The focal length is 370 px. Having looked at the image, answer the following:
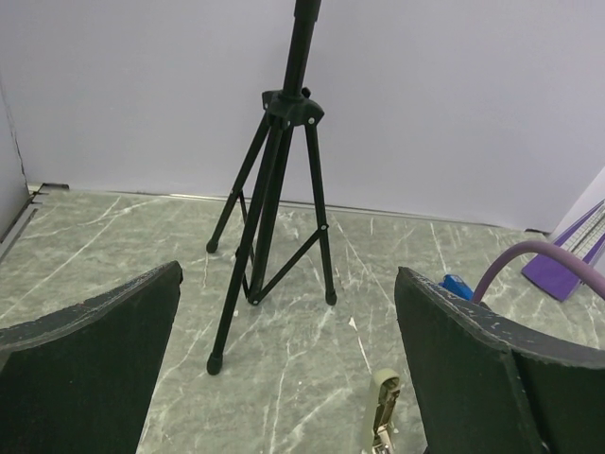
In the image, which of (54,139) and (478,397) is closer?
(478,397)

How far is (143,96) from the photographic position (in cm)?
61.8

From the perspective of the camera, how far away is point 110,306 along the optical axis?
0.10 meters

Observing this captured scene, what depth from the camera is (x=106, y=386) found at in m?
0.09

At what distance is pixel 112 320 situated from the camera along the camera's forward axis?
0.10 m

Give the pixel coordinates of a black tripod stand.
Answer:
(274, 189)

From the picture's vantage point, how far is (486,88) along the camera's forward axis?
0.70 meters

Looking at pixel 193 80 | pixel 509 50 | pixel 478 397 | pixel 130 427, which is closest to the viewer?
pixel 478 397

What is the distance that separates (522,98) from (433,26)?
0.25 m

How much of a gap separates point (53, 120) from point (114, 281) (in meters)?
0.31

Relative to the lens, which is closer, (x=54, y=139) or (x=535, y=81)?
(x=54, y=139)

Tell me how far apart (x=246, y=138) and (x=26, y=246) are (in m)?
0.39

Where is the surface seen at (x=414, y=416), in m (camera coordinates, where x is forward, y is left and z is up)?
(0.465, -0.144, -0.237)

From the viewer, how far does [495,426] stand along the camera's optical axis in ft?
0.24

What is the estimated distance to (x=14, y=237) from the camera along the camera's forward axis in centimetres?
56.2

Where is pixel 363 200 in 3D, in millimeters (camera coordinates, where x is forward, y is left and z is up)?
(830, -139, 64)

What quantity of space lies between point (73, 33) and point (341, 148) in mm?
481

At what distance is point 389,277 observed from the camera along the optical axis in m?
0.67
